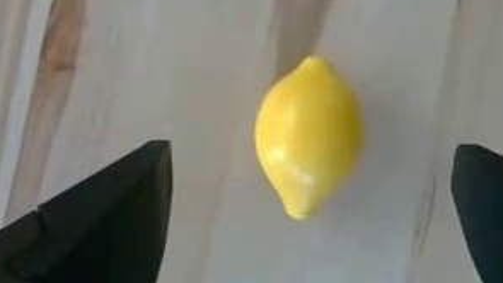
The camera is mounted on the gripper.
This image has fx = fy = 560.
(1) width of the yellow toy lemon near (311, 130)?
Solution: 4.6cm
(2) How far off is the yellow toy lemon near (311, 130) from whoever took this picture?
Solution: 20.9cm
